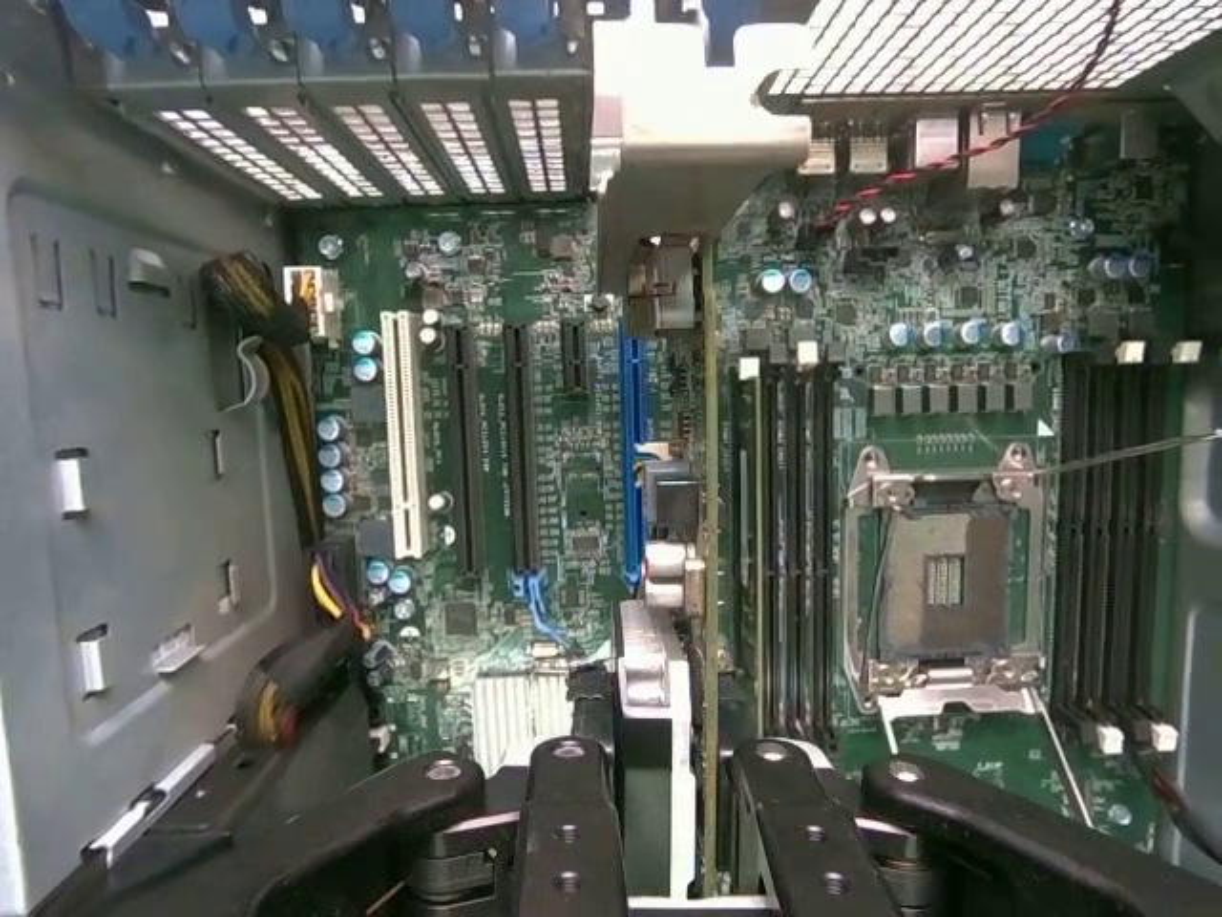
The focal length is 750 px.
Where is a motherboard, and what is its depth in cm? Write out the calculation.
Location: (948, 342)
Edges: (330, 528), (1175, 486)
Apparent span = sqrt((1175 - 330)**2 + (528 - 486)**2) = 846 px
True span ~ 31.6 cm
Distance = focal length * true span / apparent span = 750 * 31.6 / 846 = 28.0 cm
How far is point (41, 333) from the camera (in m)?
0.146
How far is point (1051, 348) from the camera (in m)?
0.272
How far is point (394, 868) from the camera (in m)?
0.091
